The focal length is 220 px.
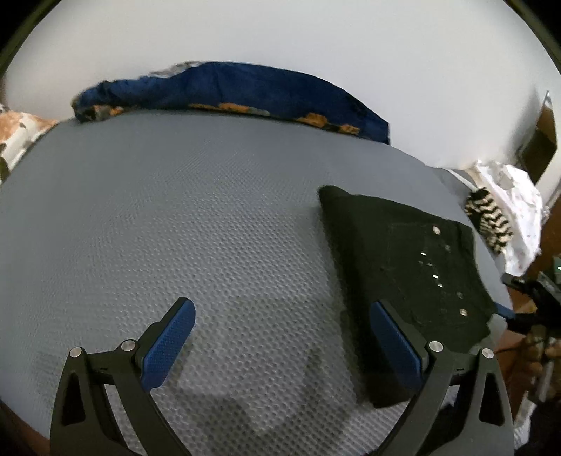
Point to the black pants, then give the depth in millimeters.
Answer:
[403, 266], 172 millimeters

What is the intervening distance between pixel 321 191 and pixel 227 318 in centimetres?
16.6

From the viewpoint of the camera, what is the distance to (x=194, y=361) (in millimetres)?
127

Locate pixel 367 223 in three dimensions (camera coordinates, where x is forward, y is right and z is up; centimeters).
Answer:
(19.5, 8.3, 1.2)

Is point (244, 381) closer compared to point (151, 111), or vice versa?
point (244, 381)

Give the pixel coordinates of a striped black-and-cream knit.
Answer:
(488, 219)

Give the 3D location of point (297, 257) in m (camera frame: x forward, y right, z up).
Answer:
(0.212, 0.017, -0.022)

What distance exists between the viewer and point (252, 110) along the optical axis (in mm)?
398

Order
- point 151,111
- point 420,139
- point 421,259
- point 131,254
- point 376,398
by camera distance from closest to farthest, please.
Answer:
point 376,398
point 131,254
point 421,259
point 151,111
point 420,139

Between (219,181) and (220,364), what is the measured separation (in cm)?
20.5

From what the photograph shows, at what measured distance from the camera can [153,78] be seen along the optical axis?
0.293 metres

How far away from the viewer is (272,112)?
0.409 metres

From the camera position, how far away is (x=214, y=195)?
237 mm

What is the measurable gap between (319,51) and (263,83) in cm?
19.7

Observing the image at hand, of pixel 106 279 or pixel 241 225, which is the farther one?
pixel 241 225

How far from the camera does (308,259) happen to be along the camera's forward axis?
0.701 ft

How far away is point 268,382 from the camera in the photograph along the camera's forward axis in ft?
0.430

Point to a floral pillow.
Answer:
(17,132)

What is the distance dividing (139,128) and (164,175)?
18.0cm

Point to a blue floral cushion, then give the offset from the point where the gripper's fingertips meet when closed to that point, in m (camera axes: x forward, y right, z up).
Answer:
[245,95], offset (0.235, -0.071, 0.319)

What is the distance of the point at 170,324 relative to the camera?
0.263 feet
